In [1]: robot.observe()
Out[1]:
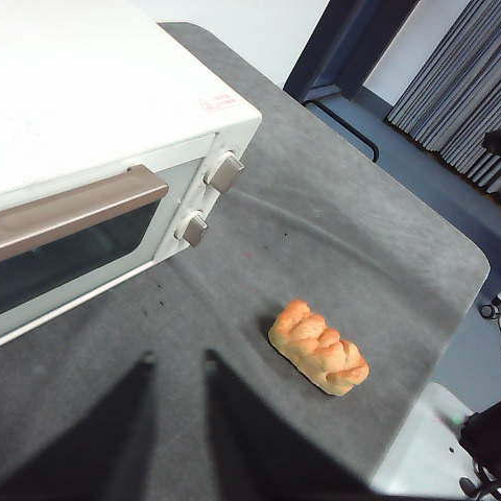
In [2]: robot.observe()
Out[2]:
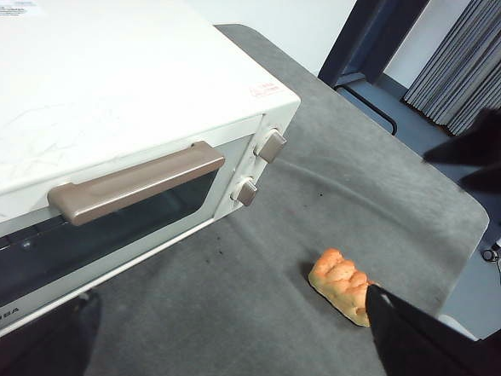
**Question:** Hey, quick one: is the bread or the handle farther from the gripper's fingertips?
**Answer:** the bread

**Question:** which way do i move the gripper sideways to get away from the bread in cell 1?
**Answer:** left

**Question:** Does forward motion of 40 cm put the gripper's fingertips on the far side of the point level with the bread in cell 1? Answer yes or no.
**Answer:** yes

